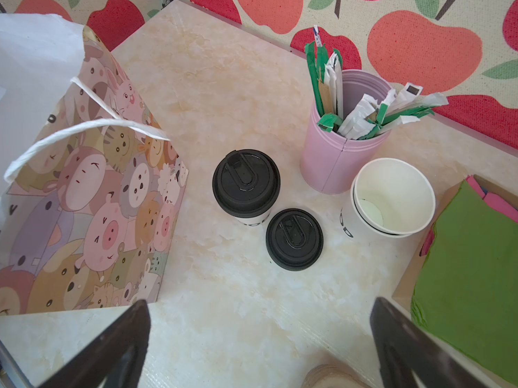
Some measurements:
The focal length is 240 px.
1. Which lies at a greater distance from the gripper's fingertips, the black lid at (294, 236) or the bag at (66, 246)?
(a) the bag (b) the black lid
(b)
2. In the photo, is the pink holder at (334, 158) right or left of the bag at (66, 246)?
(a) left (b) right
(b)
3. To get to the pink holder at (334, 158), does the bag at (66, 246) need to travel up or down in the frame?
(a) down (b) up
(b)
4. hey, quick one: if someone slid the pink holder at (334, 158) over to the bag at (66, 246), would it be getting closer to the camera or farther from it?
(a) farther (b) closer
(b)
